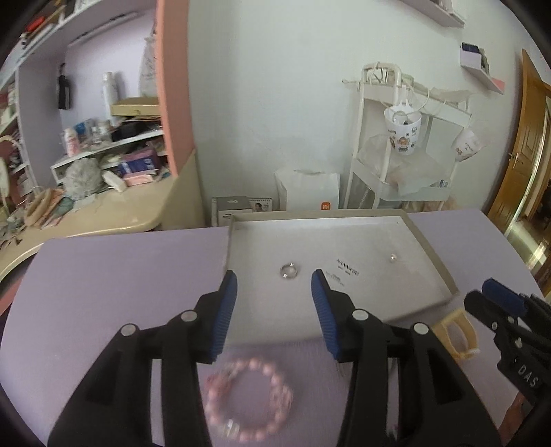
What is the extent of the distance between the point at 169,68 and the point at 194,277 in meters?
0.478

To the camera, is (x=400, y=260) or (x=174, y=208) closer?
(x=400, y=260)

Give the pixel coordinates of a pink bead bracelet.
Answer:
(248,395)

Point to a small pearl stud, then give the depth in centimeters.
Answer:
(393, 257), 27.4 centimeters

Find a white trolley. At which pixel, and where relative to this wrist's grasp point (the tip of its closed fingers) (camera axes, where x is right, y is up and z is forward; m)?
[402,192], offset (0.352, 0.124, 0.373)

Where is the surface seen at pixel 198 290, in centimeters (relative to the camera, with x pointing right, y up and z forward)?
(-9.1, -7.8, 23.4)

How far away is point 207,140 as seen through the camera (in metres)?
0.681

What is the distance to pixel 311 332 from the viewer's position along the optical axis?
194mm

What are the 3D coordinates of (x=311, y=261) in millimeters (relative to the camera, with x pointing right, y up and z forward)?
(49, -48, 274)

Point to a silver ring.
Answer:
(288, 270)

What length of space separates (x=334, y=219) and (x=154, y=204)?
35.4 centimetres

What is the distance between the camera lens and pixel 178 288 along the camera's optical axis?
0.233m

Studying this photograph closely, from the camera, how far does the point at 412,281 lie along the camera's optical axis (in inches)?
9.45

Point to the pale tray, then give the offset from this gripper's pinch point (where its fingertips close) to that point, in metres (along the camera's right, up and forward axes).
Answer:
(435, 260), offset (0.241, -0.019, 0.116)

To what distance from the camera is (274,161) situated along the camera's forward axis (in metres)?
0.773

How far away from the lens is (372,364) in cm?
5.0

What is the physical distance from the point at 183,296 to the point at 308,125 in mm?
689

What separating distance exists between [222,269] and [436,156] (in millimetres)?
1124

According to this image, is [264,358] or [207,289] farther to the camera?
[207,289]

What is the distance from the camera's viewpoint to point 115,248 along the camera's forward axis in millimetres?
277

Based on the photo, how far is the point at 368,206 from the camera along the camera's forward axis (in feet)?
2.691

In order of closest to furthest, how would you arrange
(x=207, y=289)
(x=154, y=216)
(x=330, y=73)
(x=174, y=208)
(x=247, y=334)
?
(x=247, y=334) → (x=207, y=289) → (x=154, y=216) → (x=174, y=208) → (x=330, y=73)
